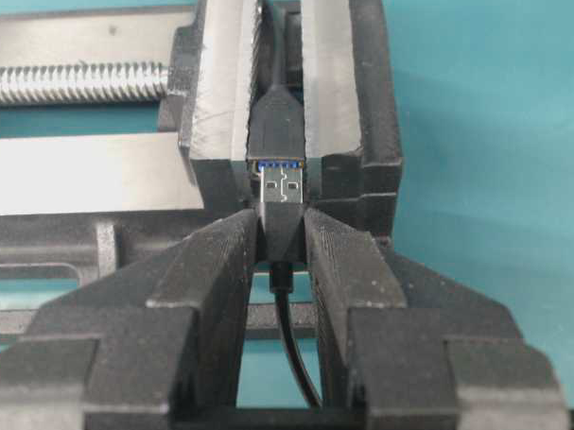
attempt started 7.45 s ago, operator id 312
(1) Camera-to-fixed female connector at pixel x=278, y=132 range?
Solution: 17.9 centimetres.
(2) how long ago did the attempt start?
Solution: it started 7.45 s ago.
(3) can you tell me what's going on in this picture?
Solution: a black gripper is holding a usb plug lined up with a connector that's clamped in a metal vise, all over a teal surface.
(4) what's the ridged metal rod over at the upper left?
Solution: a threaded screw
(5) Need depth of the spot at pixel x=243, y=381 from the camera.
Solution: 18.7 centimetres.
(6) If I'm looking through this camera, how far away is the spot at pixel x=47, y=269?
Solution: 20.7 centimetres.
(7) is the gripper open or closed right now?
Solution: closed on the usb plug
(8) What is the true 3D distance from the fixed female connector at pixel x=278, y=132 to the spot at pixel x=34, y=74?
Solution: 9.5 centimetres.
